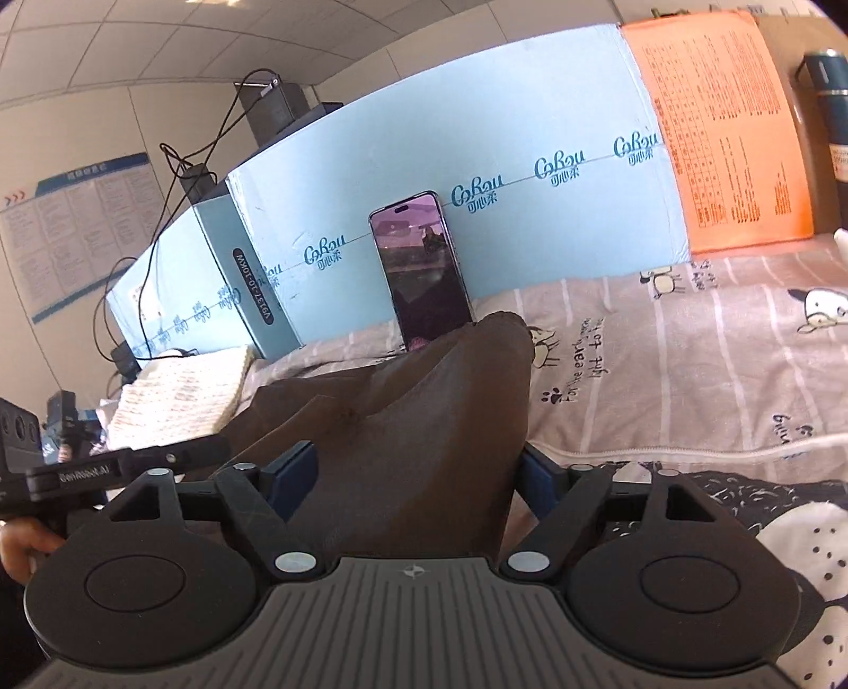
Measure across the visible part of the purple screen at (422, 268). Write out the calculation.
Actual size ≈ 7.4 cm
Opposite edges: (386, 279), (456, 259)
Size in the image = √((456 - 386)² + (279 - 259)²) = 73 px
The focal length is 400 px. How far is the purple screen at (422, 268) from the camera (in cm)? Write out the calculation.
Distance from the camera = focal length × actual size / size in the image = 400 × 7.4 / 73 = 40.5 cm
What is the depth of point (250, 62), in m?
2.563
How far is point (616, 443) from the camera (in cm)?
18.8
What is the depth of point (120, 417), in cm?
47.3
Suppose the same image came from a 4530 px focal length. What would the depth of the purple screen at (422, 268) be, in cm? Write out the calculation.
Distance from the camera = focal length × actual size / size in the image = 4530 × 7.4 / 73 = 459.2 cm
